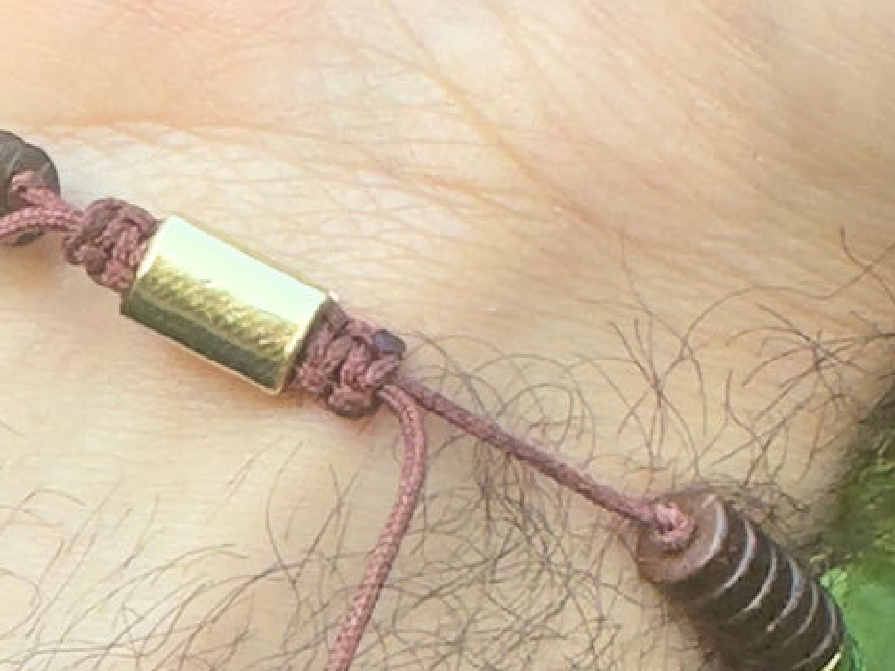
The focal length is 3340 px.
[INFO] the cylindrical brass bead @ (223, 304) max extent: 1.1 cm.
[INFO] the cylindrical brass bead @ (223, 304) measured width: 0.7 cm.
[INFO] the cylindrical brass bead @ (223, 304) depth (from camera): 20.0 cm.
